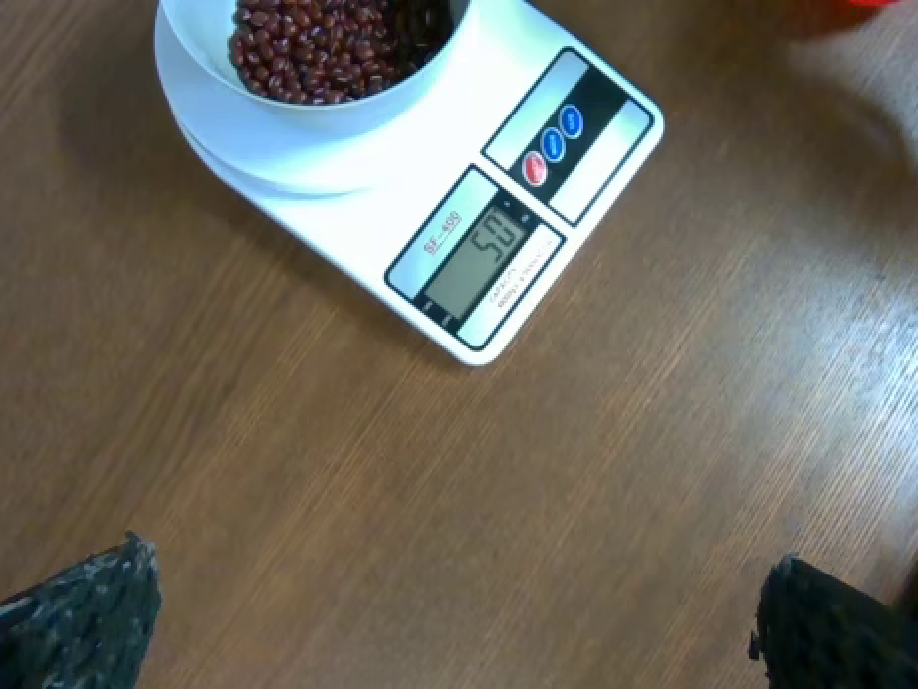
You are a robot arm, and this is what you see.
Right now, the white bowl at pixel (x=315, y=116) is 20 centimetres from the gripper tips.
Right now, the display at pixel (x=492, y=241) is 22 centimetres from the gripper tips.
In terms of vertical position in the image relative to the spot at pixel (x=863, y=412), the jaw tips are further down.
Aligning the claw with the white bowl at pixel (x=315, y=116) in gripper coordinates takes 6 centimetres to the left and 5 centimetres up.
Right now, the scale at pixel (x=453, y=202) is 22 centimetres from the gripper tips.
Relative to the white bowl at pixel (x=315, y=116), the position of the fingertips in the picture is lower.
